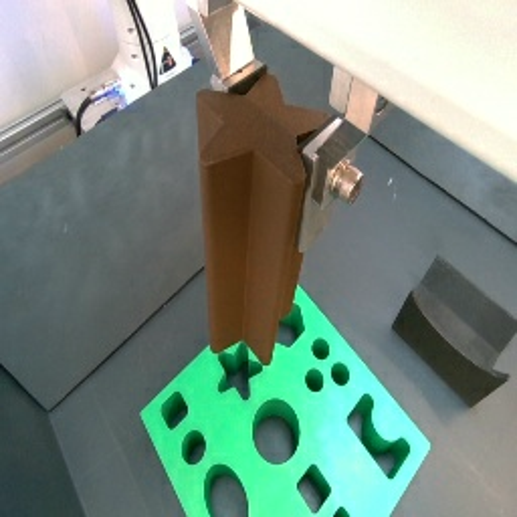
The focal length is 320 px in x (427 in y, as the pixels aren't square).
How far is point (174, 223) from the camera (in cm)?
47.7
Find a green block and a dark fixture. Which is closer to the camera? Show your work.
Green block: at (202, 415), depth ≈ 35.9 cm
Dark fixture: at (457, 324), depth ≈ 45.0 cm
Compare the depths: 35.9 < 45.0
Answer: green block
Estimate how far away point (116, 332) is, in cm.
44.5
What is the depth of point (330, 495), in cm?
31.9
